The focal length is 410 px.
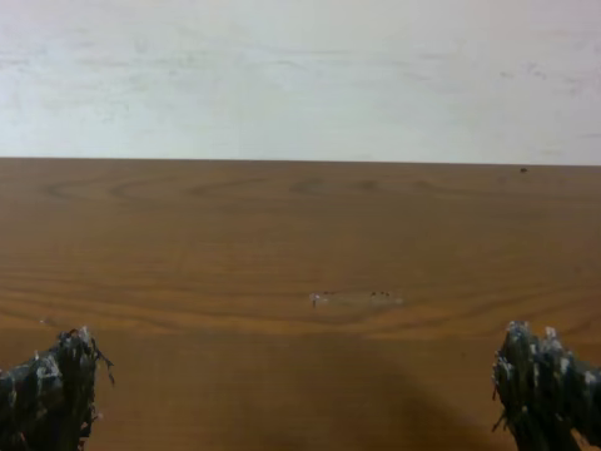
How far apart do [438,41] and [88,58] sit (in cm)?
47.3

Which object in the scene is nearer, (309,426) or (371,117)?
(309,426)

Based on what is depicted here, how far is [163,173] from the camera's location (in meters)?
0.574

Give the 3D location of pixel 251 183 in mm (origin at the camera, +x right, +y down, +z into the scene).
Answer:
(-68, -57, 553)

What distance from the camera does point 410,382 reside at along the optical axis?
291 mm

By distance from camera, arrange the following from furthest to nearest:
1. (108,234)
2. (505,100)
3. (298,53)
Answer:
(505,100), (298,53), (108,234)

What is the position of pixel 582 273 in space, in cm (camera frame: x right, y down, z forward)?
(27.5, 4.7, 40.4)

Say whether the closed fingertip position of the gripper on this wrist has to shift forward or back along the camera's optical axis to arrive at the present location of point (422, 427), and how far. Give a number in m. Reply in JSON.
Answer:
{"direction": "forward", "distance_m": 0.167}

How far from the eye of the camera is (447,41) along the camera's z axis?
0.539 meters

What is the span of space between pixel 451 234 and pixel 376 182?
143mm

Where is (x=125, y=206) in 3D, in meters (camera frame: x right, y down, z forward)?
(-0.216, -0.024, 0.494)

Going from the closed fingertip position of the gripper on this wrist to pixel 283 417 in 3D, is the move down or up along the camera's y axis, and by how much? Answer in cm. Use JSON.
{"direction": "down", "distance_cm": 9.1}

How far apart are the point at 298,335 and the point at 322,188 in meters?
0.262

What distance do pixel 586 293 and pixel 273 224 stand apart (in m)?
0.312

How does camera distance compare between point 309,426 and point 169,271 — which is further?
point 169,271

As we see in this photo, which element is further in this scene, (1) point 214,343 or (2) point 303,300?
(2) point 303,300

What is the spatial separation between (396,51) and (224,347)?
0.441m

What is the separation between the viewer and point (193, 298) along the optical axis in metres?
0.357

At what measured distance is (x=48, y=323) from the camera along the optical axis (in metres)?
0.326

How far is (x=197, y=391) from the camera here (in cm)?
27.9

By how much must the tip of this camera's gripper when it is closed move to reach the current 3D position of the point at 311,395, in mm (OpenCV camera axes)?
(11, 82, 184)

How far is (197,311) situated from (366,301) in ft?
0.483

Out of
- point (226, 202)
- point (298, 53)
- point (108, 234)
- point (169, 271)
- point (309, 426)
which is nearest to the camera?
point (309, 426)

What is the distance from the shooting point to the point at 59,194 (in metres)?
0.515

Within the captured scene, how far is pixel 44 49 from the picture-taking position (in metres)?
0.533

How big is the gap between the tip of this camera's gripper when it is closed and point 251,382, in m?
0.209

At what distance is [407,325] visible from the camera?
339 mm
